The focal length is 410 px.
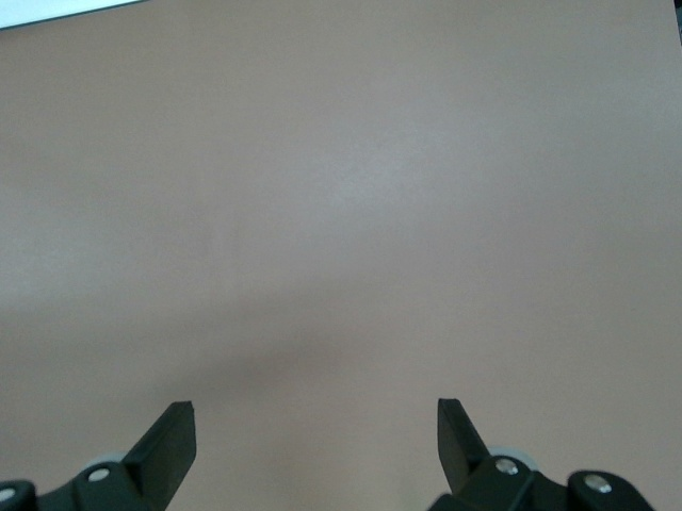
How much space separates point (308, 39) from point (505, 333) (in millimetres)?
540

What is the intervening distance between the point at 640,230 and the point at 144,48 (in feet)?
2.640

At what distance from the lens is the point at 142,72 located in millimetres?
601

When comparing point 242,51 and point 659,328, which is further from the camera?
point 659,328

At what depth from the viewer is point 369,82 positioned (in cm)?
61.1

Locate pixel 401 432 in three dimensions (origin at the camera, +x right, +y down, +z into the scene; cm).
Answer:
(9.2, 28.1, 65.8)

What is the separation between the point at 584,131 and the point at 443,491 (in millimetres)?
609

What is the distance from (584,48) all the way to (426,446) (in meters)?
0.662

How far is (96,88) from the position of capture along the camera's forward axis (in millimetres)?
602

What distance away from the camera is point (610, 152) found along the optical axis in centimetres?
63.0

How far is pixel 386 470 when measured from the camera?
0.661 metres

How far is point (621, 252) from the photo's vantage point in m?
0.644

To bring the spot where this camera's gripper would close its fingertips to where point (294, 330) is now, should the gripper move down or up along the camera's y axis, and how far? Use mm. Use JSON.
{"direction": "down", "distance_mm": 54}

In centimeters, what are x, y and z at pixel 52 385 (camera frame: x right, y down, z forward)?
(-45.2, 20.0, 63.5)

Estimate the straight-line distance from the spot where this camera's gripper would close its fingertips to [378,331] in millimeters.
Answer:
488

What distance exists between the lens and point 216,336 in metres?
0.638

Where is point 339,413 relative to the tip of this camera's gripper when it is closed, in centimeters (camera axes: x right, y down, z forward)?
(0.4, 18.9, 48.9)

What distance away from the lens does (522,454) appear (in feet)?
2.198

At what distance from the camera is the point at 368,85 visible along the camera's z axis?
61.2 centimetres

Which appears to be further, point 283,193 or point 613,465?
point 613,465

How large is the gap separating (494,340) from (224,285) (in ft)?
1.415

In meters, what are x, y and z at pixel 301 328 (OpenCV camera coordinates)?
(-0.066, 0.111, 0.641)

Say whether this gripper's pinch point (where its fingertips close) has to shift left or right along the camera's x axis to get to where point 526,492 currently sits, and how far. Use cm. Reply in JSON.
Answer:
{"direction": "right", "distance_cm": 5.4}

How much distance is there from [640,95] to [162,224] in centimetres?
75.4
